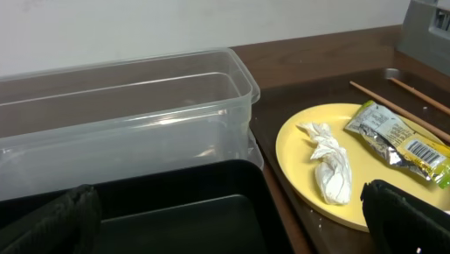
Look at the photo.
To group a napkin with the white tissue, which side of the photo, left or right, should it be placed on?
right

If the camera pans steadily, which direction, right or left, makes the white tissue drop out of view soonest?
left

